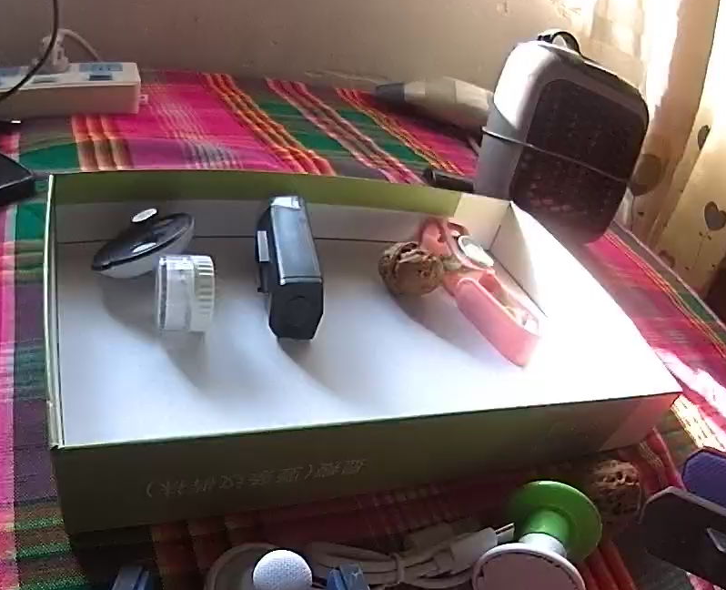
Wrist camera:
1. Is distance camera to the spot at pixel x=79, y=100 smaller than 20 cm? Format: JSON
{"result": false}
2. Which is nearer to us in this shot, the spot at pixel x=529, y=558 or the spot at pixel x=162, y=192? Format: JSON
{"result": "spot at pixel x=529, y=558"}
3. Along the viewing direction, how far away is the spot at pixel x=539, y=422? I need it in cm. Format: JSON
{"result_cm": 17.3}
